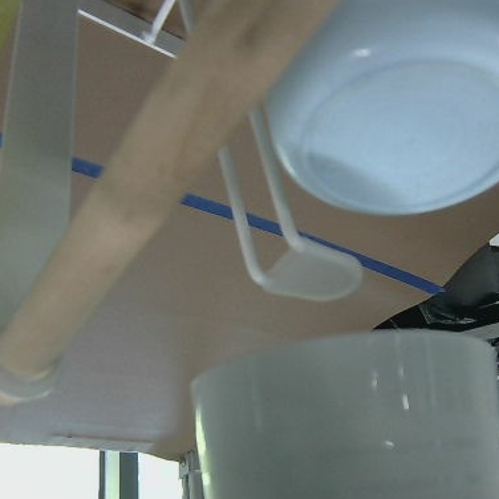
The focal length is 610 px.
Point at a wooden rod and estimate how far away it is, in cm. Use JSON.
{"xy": [252, 31], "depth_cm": 7.9}
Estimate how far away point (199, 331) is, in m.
0.48
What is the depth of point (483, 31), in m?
0.10
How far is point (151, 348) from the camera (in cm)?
49.5
